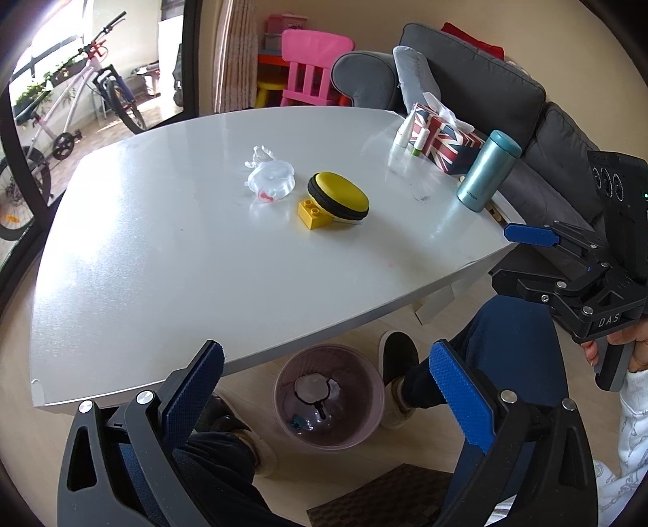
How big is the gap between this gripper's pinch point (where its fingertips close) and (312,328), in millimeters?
101

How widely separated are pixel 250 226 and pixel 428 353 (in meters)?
0.673

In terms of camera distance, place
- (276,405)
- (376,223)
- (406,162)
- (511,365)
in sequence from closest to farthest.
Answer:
(511,365)
(376,223)
(276,405)
(406,162)

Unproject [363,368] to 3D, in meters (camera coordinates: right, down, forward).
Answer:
(0.073, 0.191, 0.481)

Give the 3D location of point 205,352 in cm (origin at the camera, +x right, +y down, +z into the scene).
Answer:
(-5.2, 3.3, 9.4)

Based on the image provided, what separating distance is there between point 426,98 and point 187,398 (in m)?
0.625

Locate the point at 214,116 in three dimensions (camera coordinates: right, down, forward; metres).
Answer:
(-0.255, -0.359, 0.438)

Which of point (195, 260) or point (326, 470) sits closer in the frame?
point (195, 260)

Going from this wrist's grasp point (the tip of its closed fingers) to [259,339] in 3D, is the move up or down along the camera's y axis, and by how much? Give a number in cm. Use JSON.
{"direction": "down", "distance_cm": 2.3}

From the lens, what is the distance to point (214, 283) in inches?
9.19

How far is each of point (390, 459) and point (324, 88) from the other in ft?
4.843

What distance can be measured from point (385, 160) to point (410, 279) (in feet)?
0.876

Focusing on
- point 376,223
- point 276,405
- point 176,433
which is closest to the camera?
point 176,433

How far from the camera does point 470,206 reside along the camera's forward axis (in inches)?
15.77

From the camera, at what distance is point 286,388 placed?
0.565 metres

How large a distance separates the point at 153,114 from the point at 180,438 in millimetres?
2245

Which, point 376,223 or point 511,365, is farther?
point 376,223

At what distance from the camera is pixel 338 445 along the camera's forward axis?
0.369 metres

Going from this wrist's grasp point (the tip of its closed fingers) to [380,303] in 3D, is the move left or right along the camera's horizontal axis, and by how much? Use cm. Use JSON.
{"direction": "right", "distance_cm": 5.7}

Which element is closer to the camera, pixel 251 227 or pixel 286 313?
pixel 286 313

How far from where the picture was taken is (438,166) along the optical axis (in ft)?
1.543

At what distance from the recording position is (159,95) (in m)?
1.495

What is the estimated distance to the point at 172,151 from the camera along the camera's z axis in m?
0.345

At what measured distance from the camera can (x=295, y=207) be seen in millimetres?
311

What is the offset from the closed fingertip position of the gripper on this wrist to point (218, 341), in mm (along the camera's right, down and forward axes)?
(-98, 25, 74)

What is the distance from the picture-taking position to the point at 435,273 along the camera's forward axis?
0.976 ft

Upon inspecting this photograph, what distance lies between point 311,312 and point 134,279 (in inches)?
7.91
